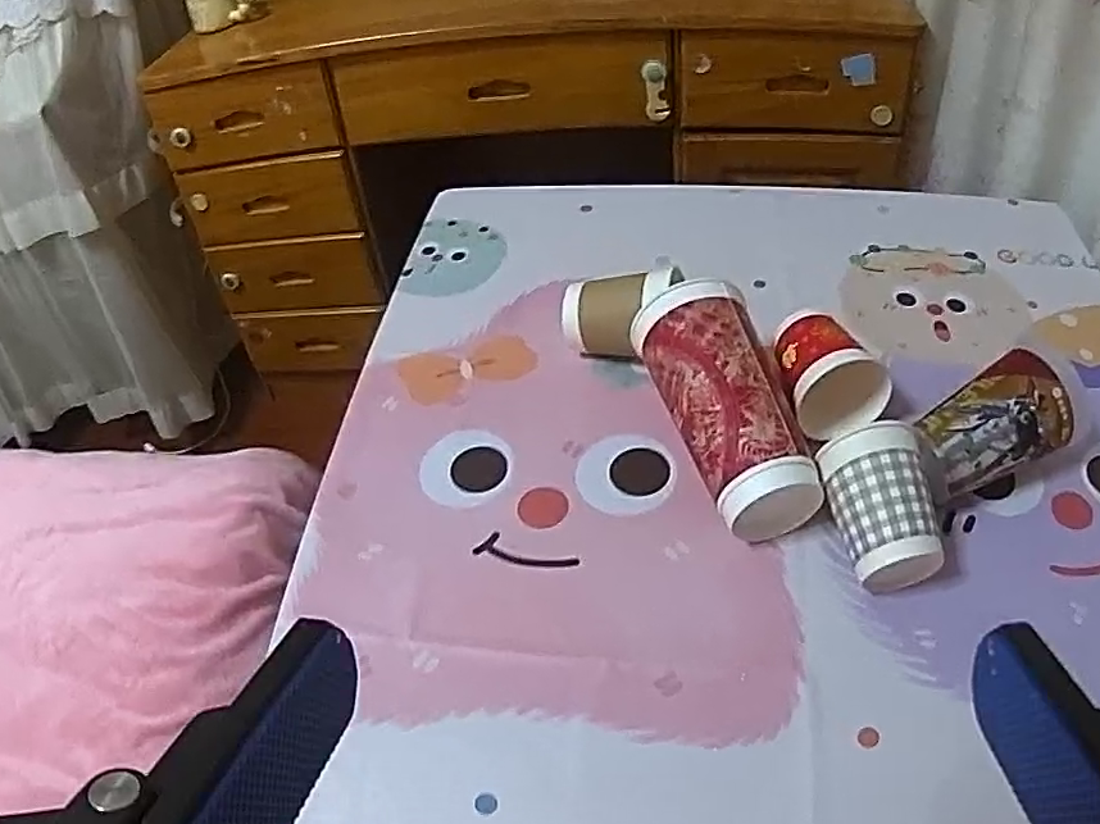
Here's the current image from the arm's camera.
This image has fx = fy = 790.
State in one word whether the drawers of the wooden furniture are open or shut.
Shut
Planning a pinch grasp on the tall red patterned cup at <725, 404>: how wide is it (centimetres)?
7.4
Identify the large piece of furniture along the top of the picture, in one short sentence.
It is a brown wooden desk with drawers.
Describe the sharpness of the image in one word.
Soft
